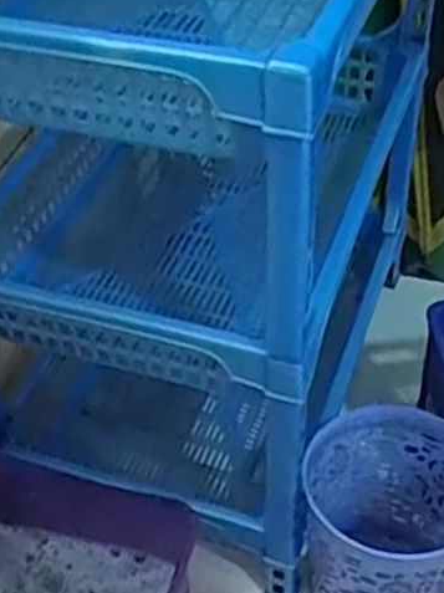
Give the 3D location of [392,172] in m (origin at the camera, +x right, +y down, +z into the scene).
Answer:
(0.159, -0.116, 0.852)

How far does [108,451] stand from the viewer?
2.578 feet

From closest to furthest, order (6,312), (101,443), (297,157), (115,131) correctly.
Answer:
1. (297,157)
2. (115,131)
3. (6,312)
4. (101,443)

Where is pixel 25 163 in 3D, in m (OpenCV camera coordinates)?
(-0.155, -0.105, 0.704)

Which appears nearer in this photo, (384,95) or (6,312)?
(6,312)

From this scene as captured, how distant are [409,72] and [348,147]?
0.09 m

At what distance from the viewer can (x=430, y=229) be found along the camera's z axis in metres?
1.82

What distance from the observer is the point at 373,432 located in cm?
66.5

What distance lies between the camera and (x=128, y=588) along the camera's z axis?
665 millimetres

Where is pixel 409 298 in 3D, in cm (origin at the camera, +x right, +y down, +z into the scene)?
(19.5, 0.3, 94.5)

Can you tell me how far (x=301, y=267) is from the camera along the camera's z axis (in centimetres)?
47.8

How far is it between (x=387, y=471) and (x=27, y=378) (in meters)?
0.32

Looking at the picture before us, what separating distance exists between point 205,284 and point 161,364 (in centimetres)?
10.2

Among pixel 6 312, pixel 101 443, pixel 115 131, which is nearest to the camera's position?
pixel 115 131

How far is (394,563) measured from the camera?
57.7cm

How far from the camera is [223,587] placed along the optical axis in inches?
27.59

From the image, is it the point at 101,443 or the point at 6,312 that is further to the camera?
the point at 101,443

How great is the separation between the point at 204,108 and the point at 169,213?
0.972 ft

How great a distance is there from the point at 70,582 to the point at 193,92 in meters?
0.41

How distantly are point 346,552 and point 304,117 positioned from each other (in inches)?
12.30

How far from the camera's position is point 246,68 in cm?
39.2

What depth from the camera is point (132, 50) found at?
40.7 cm
